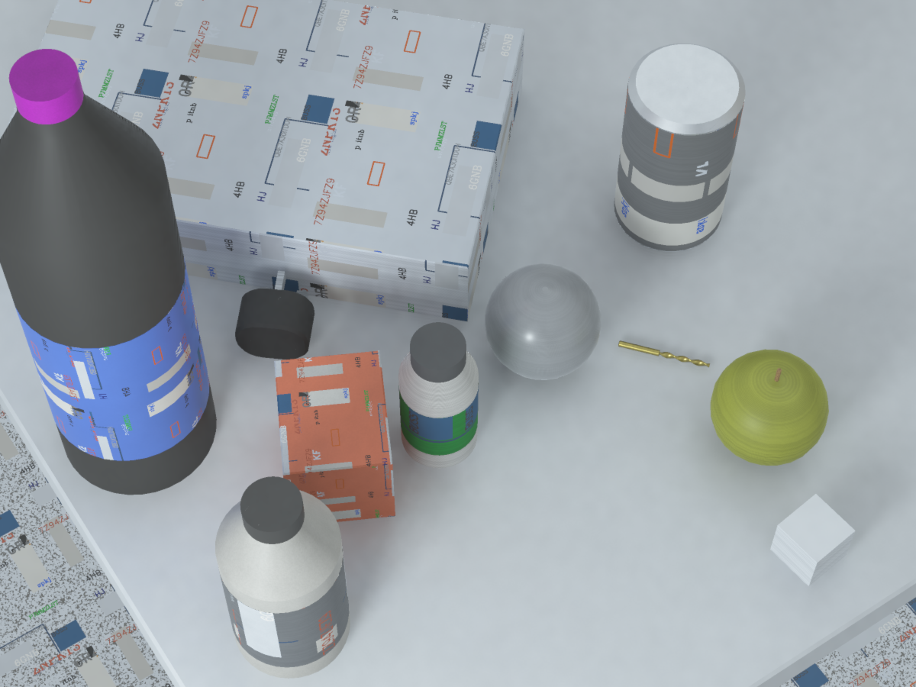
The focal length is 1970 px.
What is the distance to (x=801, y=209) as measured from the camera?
3.961ft

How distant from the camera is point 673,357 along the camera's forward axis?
45.18 inches

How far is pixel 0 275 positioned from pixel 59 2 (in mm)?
178

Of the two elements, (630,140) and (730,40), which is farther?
(730,40)

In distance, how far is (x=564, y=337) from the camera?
1094 mm

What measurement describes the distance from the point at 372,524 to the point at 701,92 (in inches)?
11.91

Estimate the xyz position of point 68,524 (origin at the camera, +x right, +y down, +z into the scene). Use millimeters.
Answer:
(-414, 192, 2087)

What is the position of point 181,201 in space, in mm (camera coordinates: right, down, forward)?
(-160, -82, 1140)

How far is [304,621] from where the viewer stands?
0.988 metres

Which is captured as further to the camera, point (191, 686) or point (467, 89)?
point (467, 89)

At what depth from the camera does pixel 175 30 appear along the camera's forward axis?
3.965ft

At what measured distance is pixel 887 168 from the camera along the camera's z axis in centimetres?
122.4

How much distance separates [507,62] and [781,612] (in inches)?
14.66

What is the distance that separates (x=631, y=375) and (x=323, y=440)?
199mm

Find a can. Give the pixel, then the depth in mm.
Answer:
(677,146), 1099 mm

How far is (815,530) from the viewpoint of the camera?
105.8 centimetres

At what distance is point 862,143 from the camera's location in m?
1.235

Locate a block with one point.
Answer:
(812, 540)

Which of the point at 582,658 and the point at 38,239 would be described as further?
the point at 582,658
